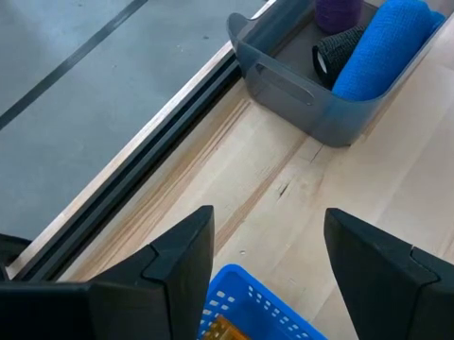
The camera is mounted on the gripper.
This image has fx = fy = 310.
fingertip approach offset of the small blue roll at (x=381, y=47) ... 6.3 inches
the small blue roll at (x=381, y=47) left-right offset from the jaws ... right: 3.9 inches
